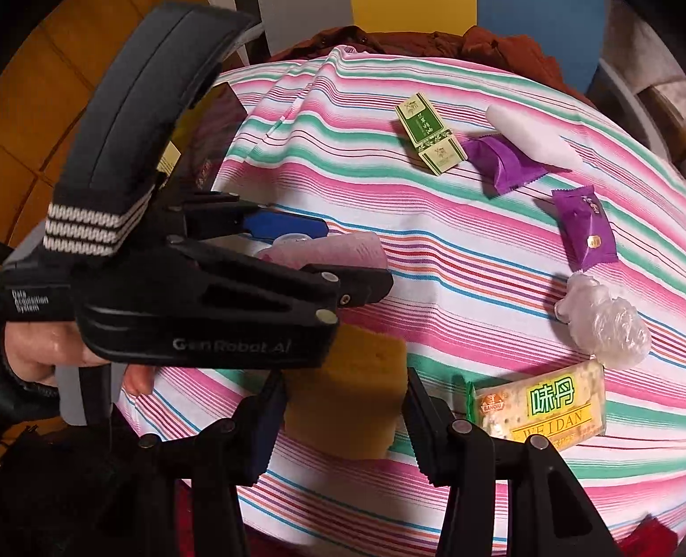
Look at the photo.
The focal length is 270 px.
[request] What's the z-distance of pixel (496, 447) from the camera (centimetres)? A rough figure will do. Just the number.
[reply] 6
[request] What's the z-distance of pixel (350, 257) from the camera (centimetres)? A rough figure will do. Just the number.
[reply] 14
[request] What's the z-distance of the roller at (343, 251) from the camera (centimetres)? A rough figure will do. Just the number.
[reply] 14
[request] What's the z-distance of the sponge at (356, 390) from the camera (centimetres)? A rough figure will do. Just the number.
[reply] 9
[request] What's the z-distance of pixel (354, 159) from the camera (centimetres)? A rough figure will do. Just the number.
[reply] 22
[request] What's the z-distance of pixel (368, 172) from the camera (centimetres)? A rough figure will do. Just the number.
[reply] 21
